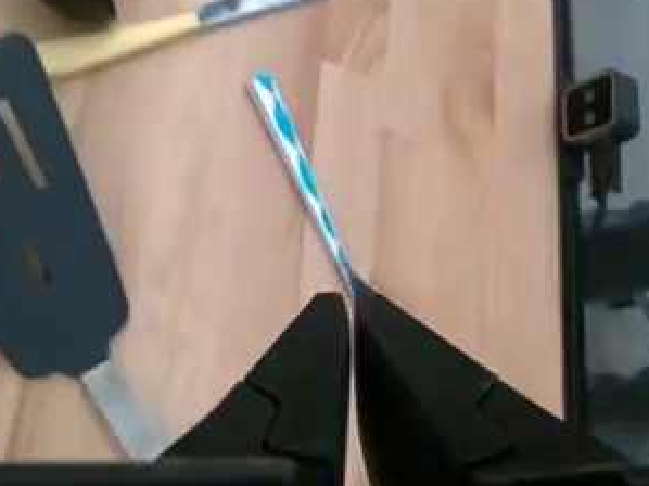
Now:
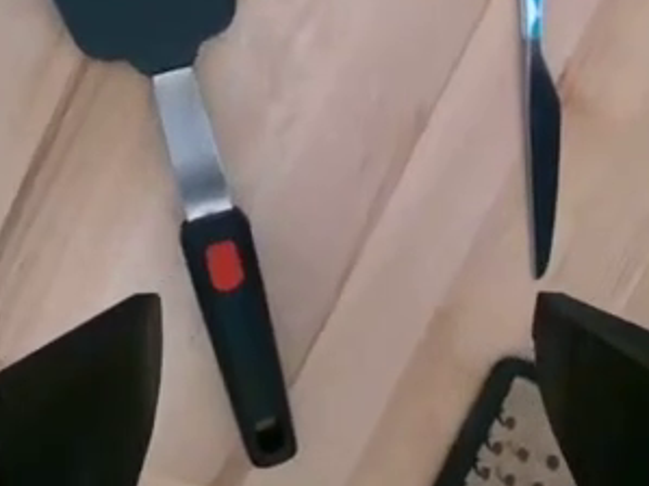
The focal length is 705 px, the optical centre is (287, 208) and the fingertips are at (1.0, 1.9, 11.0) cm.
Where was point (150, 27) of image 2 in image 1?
[70, 339]
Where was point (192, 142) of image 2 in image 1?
[125, 414]
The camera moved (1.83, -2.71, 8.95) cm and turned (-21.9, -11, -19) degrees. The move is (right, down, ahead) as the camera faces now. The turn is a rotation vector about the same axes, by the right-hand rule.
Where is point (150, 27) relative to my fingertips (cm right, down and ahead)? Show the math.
Match in image 1: (70, 339)
Lens distortion: small
Without the rotation = (70, 339) rotated by (21.9, 11, 19) degrees = (223, 16)
Parallax in x = 223 - 150 = 73 px
Pixels from centre = 223 - 287 = -64 px
Depth = (focal length · move right - pixels from centre · move ahead) / parallax = (705 · 1.83 - (-64) · 8.95) / 73 = (1290.15 - (-572.8)) / 73 = 1862.95 / 73 = 25.5 cm
Right of the camera = (x - centre x) · depth / focal length = (150 - 287) · 25.5 / 705 = -5.0 cm
Down from the camera = (y - centre y) · depth / focal length = (27 - 208) · 25.5 / 705 = -6.5 cm
Offset = (right, down, depth) - fingertips = (-5.0, -6.5, 25.5) - (1.0, 1.9, 11.0) = (-6.0, -8.4, 14.5) cm
Between the fingers? no
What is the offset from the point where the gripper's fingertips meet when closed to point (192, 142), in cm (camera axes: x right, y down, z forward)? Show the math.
Match in image 1: (125, 414)
Lens distortion: small
Without the rotation = (125, 414) rotated by (21.9, 11, 19) degrees = (253, 102)
Parallax in x = 253 - 192 = 61 px
Pixels from centre = 253 - 287 = -34 px
Depth = (focal length · move right - pixels from centre · move ahead) / parallax = (705 · 1.83 - (-34) · 8.95) / 61 = (1290.15 - (-304.3)) / 61 = 1594.45 / 61 = 26.1 cm
Right of the camera = (x - centre x) · depth / focal length = (192 - 287) · 26.1 / 705 = -3.5 cm
Down from the camera = (y - centre y) · depth / focal length = (142 - 208) · 26.1 / 705 = -2.4 cm
Offset = (right, down, depth) - fingertips = (-3.5, -2.4, 26.1) - (1.0, 1.9, 11.0) = (-4.5, -4.3, 15.1) cm
Between the fingers? no
